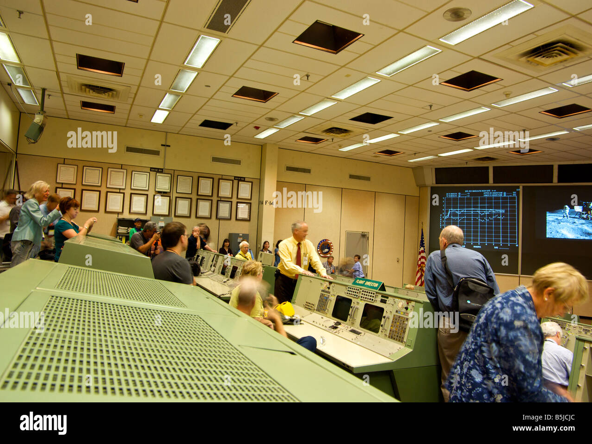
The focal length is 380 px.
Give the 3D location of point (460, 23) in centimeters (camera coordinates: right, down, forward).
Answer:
(163, -197, 374)

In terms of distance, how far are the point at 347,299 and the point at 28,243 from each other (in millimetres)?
3085

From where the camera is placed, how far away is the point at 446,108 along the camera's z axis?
19.9 feet

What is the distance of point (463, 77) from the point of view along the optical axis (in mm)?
5144

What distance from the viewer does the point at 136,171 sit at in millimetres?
7946

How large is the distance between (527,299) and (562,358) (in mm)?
1359

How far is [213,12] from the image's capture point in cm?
374

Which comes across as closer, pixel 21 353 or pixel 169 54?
pixel 21 353

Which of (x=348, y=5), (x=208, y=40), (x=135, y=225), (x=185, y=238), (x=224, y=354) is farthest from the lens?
(x=135, y=225)

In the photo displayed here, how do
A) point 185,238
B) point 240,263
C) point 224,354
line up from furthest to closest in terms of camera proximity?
point 240,263
point 185,238
point 224,354

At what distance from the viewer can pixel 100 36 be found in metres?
4.32

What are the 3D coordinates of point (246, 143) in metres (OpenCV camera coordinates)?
(-1.18, -1.88, 9.05)

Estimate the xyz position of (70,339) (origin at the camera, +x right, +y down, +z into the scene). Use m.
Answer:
(-0.38, 0.20, 0.63)

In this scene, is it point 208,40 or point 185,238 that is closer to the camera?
point 185,238

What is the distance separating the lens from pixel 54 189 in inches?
286

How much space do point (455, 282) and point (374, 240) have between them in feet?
25.1

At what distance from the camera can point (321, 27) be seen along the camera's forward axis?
13.6ft

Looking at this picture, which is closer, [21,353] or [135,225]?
[21,353]

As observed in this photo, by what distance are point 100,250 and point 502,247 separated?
1006cm

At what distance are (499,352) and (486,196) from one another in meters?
9.55

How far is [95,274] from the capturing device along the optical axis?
4.38 feet

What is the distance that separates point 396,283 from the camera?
432 inches

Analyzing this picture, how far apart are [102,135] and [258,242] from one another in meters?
4.02
